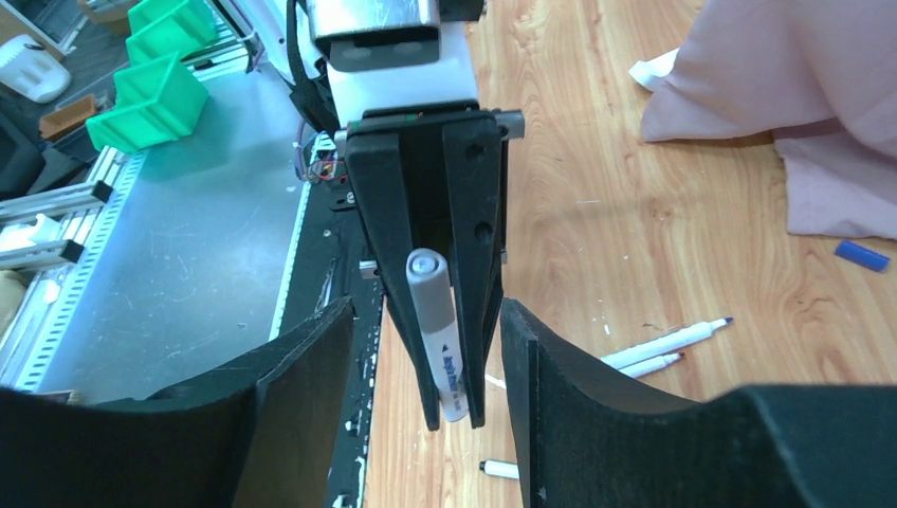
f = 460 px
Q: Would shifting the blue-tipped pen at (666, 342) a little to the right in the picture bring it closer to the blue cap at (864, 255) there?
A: Yes
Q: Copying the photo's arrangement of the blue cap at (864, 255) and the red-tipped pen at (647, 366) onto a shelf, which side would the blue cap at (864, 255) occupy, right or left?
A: Right
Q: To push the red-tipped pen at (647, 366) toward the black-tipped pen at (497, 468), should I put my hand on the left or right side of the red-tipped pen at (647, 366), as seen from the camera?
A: Right
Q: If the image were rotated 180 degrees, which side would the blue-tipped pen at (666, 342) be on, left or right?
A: Left
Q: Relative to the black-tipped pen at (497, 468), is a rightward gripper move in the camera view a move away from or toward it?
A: Toward
